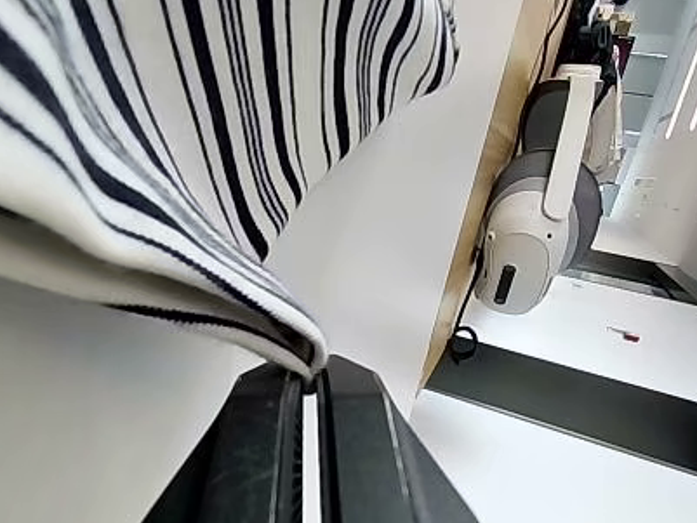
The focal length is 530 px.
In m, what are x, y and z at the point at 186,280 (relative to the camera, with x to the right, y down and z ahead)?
(-0.022, 0.003, 0.072)

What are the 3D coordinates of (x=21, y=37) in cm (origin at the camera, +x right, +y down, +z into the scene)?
(-3.9, -2.6, 6.5)

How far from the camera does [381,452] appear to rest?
65mm

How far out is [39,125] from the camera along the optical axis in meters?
0.065

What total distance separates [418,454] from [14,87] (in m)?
0.066

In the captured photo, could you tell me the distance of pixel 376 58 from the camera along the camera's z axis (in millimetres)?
163

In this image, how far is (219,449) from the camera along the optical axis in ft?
0.215

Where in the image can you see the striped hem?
[112, 237]

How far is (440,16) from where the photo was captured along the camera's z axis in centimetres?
17.6

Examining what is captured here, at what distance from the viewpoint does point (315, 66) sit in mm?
142

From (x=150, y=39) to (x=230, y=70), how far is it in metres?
0.023

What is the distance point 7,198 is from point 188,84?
0.054 meters

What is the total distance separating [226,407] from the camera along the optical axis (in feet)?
0.249

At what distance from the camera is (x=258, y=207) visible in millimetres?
141

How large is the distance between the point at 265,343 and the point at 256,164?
0.213ft
